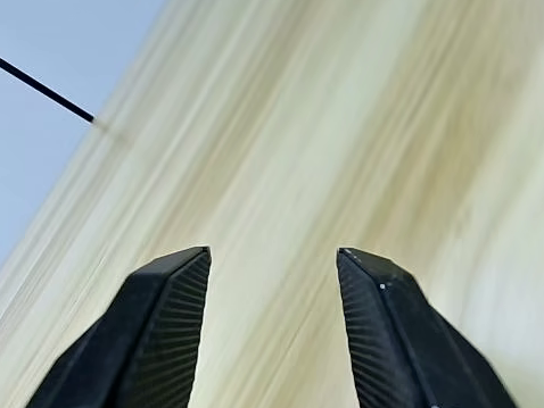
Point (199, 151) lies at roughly 33.5 cm from the camera.
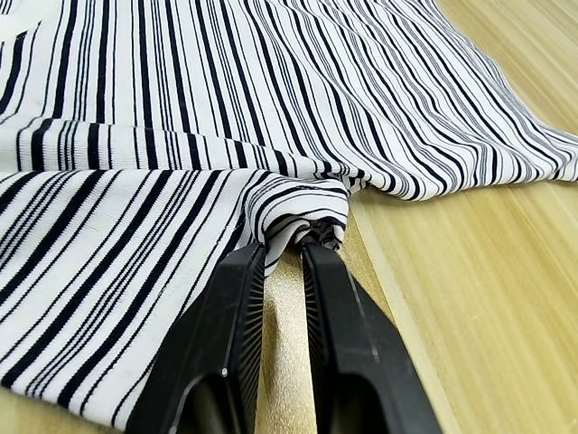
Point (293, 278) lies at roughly 11.2 cm from the camera.
